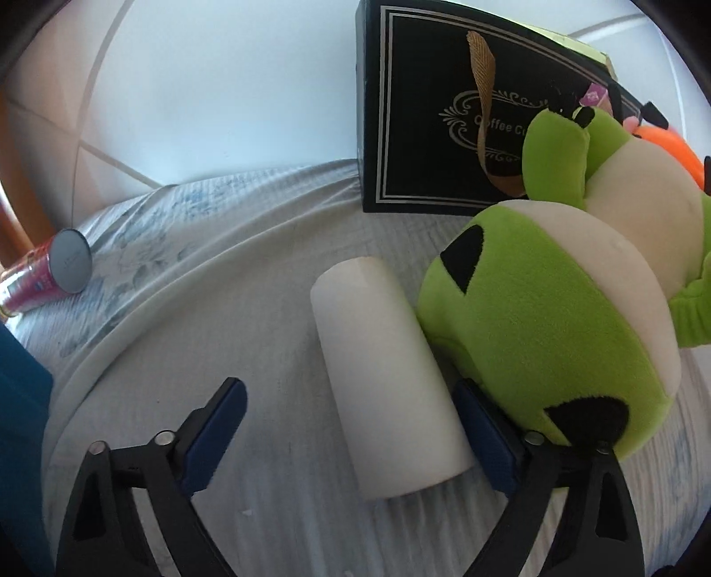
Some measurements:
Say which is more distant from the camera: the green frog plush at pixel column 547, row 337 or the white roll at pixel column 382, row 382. white roll
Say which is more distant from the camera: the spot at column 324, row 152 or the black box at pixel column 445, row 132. spot at column 324, row 152
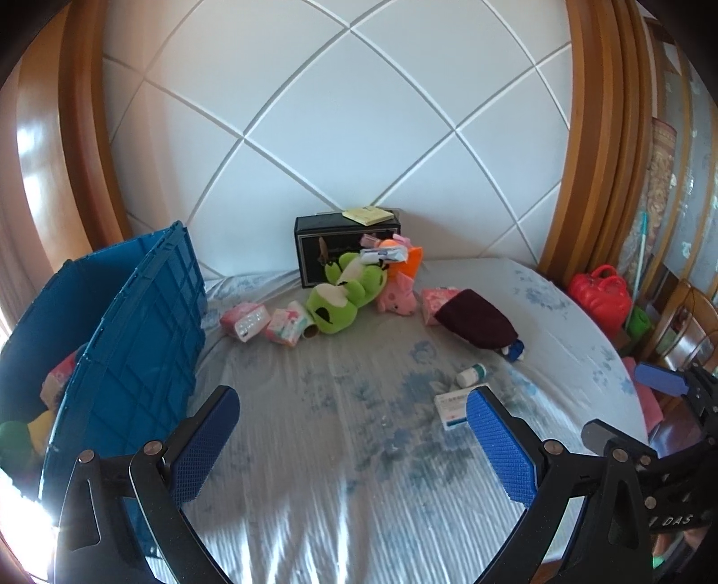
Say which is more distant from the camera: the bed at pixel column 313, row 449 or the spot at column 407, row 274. spot at column 407, row 274
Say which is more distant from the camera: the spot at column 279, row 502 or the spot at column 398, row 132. spot at column 398, row 132
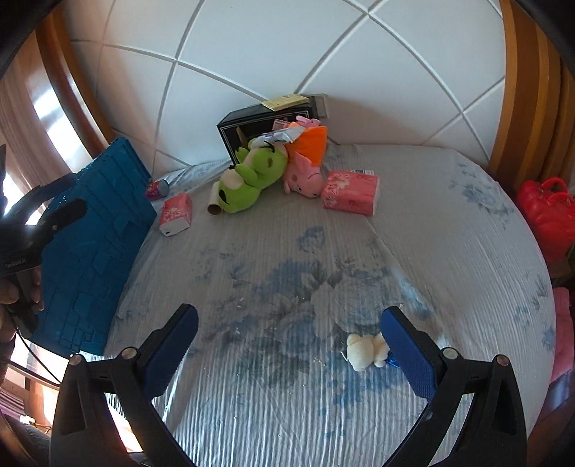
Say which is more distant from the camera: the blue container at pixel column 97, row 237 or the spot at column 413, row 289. blue container at pixel column 97, row 237
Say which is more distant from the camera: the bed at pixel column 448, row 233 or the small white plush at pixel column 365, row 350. bed
